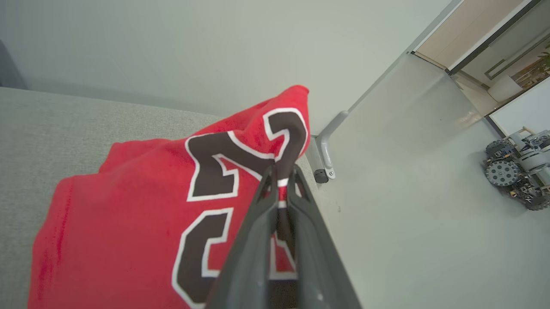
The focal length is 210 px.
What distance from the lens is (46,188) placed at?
196 millimetres

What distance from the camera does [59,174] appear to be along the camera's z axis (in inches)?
8.16

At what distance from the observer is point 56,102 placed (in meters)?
0.251

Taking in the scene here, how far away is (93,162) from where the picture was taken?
22.9cm

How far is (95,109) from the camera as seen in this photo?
0.268m
